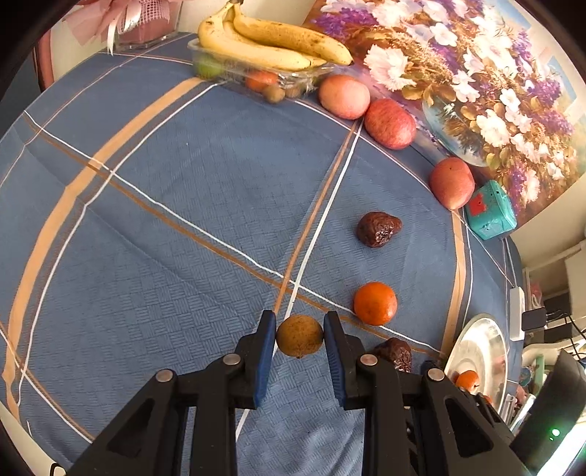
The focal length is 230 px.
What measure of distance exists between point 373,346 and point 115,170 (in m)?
0.291

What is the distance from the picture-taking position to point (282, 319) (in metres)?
0.165

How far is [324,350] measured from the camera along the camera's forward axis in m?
0.169

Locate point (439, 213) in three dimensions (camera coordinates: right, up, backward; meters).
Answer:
(0.209, 0.064, -0.277)

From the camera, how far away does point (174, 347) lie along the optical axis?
0.132m

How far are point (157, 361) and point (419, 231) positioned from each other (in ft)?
0.966

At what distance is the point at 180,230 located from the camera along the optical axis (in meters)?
0.159

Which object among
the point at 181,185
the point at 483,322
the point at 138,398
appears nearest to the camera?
the point at 138,398

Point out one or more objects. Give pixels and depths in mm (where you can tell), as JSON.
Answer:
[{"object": "small round brown fruit", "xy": [299, 336], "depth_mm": 111}, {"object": "blue checked tablecloth", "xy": [164, 219], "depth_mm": 156}, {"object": "clear tray", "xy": [256, 73]}]

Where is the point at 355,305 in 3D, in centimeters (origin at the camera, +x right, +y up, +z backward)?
(4.8, -4.0, -17.9)

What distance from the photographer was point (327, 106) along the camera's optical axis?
26.0 cm

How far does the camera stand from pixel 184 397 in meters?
0.061

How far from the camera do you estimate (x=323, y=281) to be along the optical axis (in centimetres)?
18.6

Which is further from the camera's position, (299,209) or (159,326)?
(299,209)

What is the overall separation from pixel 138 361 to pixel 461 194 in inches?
16.29

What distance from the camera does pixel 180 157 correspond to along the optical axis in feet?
0.576

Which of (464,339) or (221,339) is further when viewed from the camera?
(464,339)

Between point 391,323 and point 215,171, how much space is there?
0.217 m
